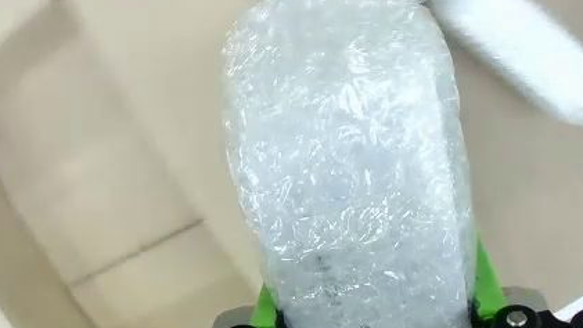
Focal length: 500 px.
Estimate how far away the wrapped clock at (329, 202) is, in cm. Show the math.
Physical size ~ 5.3 cm
Edges: (245, 214), (468, 184)
Apparent size = sqrt((468 - 245)**2 + (214 - 184)**2) = 225 px
Depth = focal length * physical size / apparent size = 500 * 5.3 / 225 = 11.8 cm
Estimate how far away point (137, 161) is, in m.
0.45
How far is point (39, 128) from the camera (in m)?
0.44
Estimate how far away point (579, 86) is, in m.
0.36
